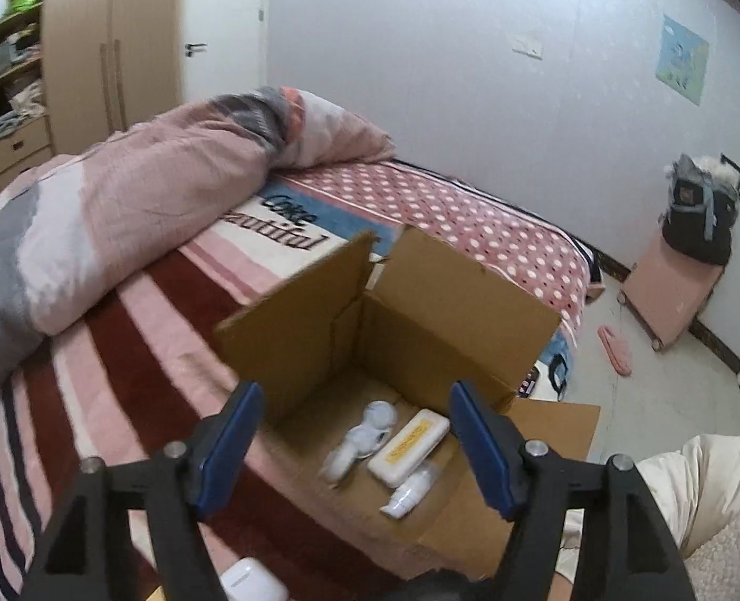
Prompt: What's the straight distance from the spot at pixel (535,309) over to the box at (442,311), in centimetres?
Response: 7.2 cm

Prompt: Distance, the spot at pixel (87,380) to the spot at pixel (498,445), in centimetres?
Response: 45.0 cm

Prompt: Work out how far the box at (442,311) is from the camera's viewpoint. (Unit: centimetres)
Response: 24.8 cm

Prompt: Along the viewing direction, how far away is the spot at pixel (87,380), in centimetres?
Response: 28.6 cm

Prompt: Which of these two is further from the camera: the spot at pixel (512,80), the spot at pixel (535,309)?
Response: the spot at pixel (512,80)

